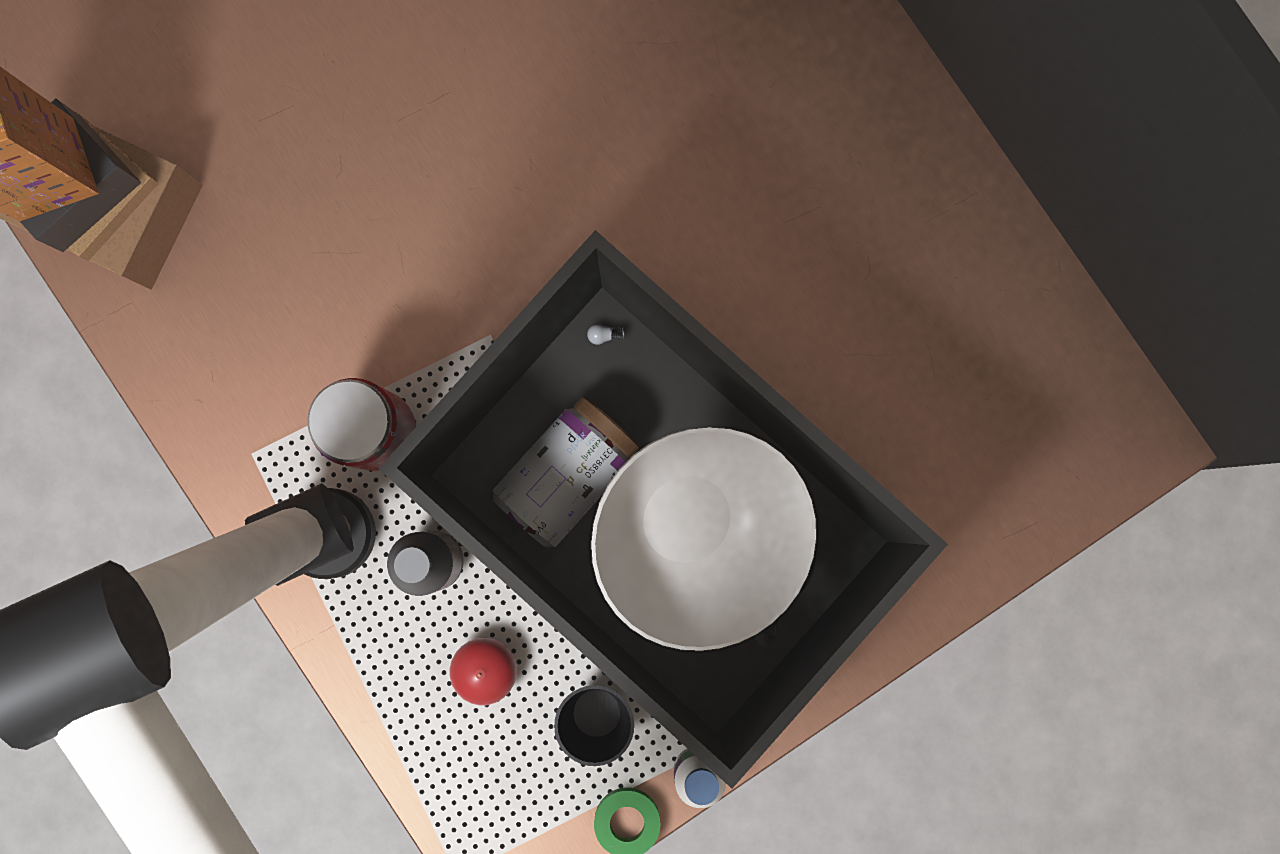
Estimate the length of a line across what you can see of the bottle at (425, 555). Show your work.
True size ≈ 5.4 cm
Edges: (425, 531), (425, 594)
Size in pixels = 594 − 531 = 63 px
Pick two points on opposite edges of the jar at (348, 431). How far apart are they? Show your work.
True size ≈ 7.5 cm
Edges: (327, 457), (384, 389)
Size in pixels = √((384 − 327)² + (457 − 389)²) = 89 px
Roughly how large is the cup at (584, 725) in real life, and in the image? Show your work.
True size ≈ 7.2 cm
Edges: (554, 725), (633, 725)
Size in pixels = 633 − 554 = 79 px
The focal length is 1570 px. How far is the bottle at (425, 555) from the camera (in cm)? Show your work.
Distance = focal length × true size / size in pixels = 1570 × 5.4 / 63 = 134.6 cm
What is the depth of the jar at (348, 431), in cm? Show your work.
Distance = focal length × true size / size in pixels = 1570 × 7.5 / 89 = 132.3 cm
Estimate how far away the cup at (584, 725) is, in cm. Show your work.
Distance = focal length × true size / size in pixels = 1570 × 7.2 / 79 = 143.1 cm
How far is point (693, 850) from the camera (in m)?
2.193
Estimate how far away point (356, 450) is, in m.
1.333
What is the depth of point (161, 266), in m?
1.487
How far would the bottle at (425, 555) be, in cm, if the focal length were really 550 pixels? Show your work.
Distance = focal length × true size / size in pixels = 550 × 5.4 / 63 = 47.1 cm
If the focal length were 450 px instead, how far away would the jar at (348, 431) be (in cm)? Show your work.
Distance = focal length × true size / size in pixels = 450 × 7.5 / 89 = 37.9 cm
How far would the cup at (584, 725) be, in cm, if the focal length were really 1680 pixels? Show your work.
Distance = focal length × true size / size in pixels = 1680 × 7.2 / 79 = 153.1 cm
